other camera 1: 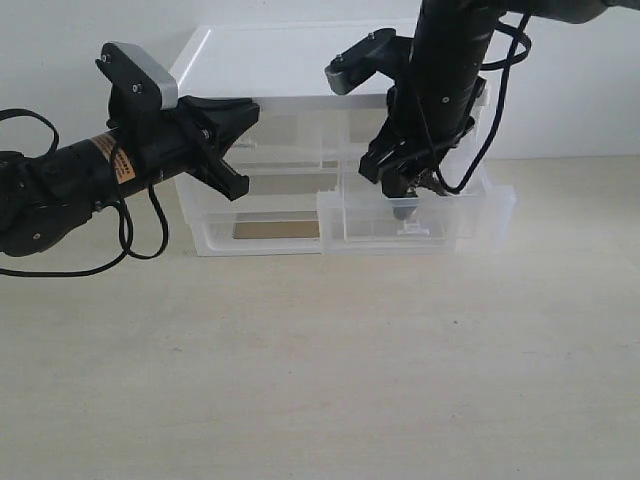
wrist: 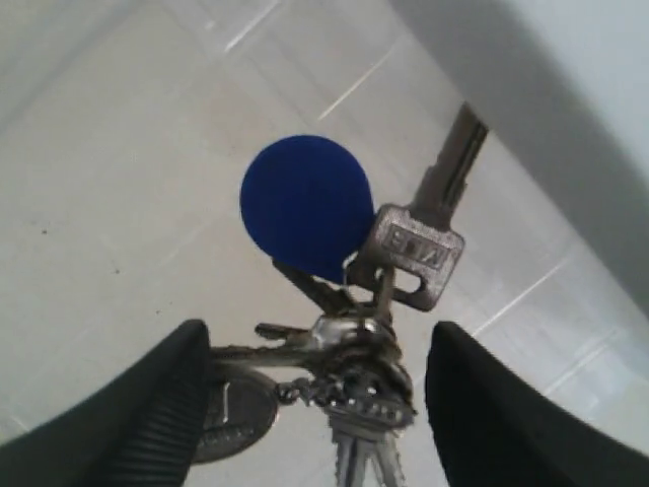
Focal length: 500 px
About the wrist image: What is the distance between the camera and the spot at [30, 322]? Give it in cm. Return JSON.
{"result_cm": 25.4}
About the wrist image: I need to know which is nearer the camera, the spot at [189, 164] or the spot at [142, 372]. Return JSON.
{"result": "spot at [142, 372]"}
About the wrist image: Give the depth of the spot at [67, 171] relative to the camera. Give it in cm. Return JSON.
{"result_cm": 25.1}
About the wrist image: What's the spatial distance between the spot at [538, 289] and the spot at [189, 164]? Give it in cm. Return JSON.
{"result_cm": 21.5}
